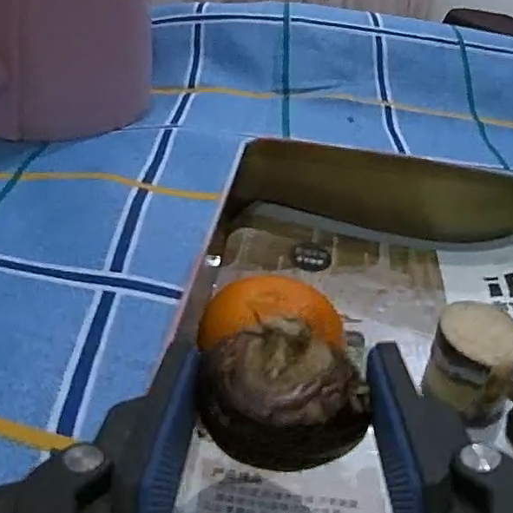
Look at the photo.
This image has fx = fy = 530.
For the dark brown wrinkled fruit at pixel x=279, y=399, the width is 3.4 cm.
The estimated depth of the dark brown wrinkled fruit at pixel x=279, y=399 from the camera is 10.3 cm.
